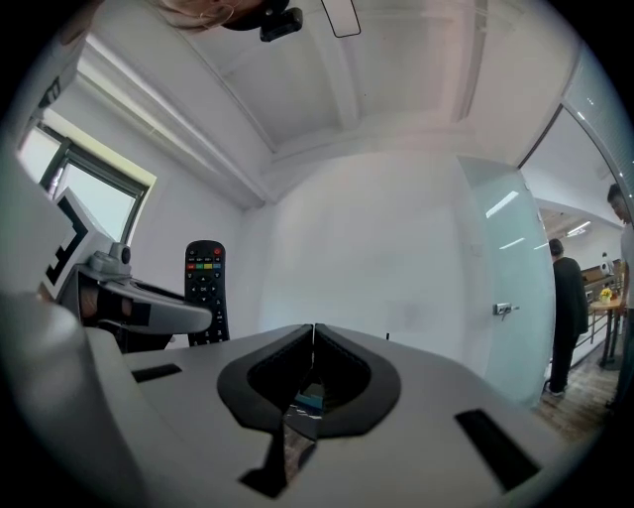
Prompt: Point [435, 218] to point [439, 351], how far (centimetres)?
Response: Around 99 centimetres

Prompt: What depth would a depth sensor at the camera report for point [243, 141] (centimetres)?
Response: Around 163 centimetres

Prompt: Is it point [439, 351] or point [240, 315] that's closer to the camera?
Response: Point [439, 351]

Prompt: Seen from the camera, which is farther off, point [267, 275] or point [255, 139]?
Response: Point [255, 139]

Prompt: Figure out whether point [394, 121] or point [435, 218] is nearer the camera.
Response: Point [435, 218]

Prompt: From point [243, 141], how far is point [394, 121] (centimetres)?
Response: Around 205 centimetres

